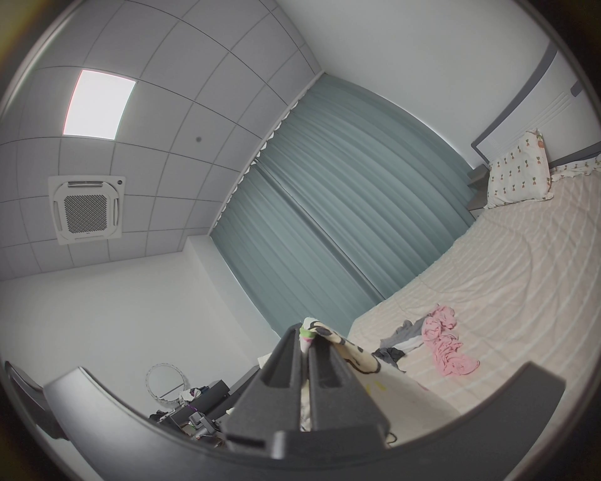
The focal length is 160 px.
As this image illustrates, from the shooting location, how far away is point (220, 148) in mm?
1764

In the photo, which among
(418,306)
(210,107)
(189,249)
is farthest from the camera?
(189,249)

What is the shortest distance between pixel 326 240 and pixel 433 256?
115.6 cm

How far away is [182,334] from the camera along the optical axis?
5.617ft

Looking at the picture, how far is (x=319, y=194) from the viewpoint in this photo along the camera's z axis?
1.844m

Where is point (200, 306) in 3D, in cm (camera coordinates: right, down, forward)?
(-157.0, 103.5, 219.0)

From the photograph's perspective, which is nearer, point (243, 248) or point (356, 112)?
point (356, 112)

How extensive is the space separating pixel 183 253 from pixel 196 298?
37.27 inches

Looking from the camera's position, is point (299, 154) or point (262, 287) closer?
point (299, 154)

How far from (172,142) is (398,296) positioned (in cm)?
266.8

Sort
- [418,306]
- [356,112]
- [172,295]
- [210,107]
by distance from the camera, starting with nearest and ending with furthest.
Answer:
[418,306] < [210,107] < [356,112] < [172,295]

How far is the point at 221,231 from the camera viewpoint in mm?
2720

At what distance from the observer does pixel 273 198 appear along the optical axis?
2142 mm

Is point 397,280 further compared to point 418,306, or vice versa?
point 397,280

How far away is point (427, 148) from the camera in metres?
1.256

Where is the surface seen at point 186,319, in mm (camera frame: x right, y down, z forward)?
(-1651, 1135, 1903)

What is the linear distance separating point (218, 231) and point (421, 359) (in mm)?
3089

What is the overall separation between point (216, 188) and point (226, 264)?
1.286 metres

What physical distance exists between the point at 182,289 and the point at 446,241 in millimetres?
3538

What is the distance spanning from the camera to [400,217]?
1.469 meters

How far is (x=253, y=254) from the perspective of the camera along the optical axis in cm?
238.1

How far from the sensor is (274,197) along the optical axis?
2.131 m

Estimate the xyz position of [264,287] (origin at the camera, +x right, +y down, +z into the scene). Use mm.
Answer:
(-523, 692, 2335)
